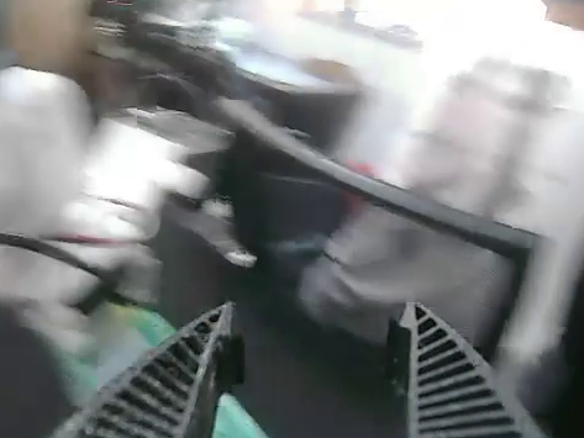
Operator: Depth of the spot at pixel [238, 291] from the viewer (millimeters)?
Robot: 621 mm or so.
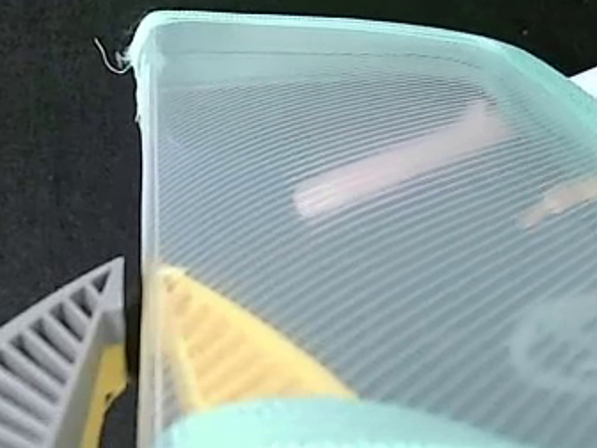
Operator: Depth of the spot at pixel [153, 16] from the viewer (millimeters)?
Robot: 229 mm or so.
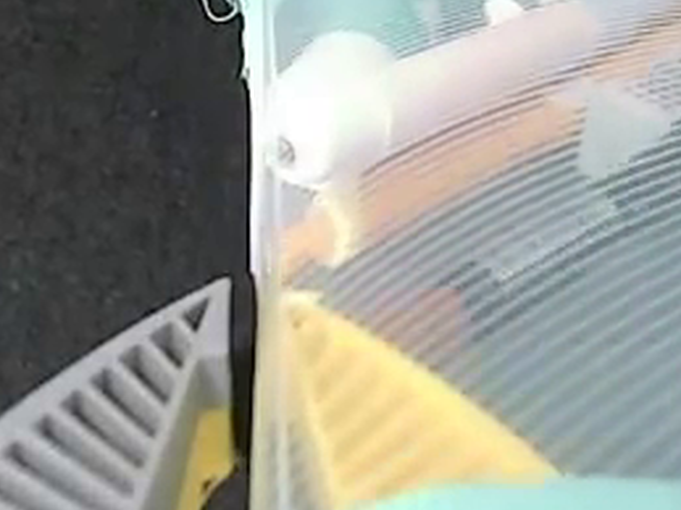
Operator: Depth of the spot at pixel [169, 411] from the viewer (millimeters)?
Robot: 109 mm or so.
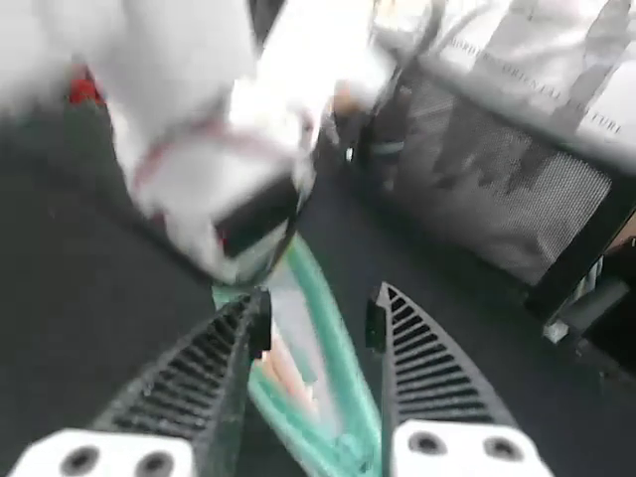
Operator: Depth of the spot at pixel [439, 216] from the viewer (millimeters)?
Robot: 657 mm or so.
